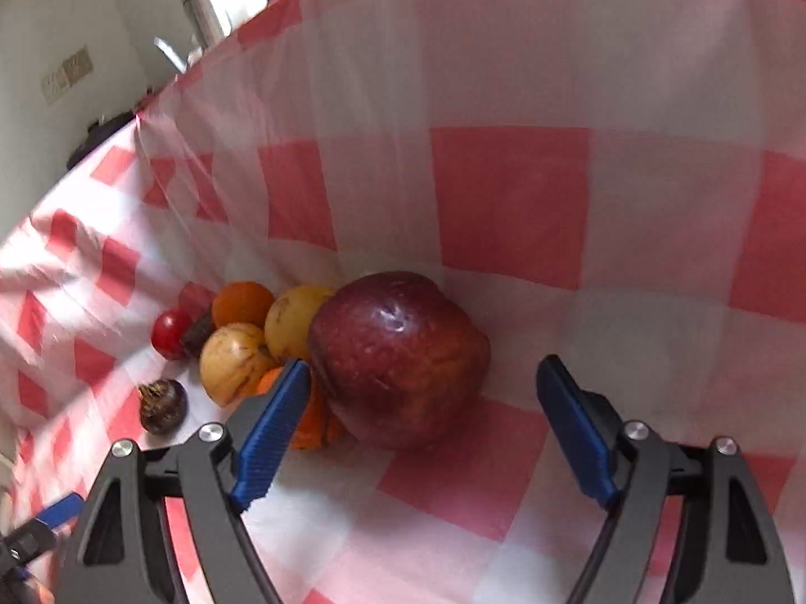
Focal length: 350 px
Going straight from the cloth seen at (538, 211) to the metal flask seen at (198, 14) covers 0.595 m.
The breadth of the big dark red apple is about 0.059 m.
Between the big dark red apple and the metal flask, the greater distance from the camera belongs to the metal flask.
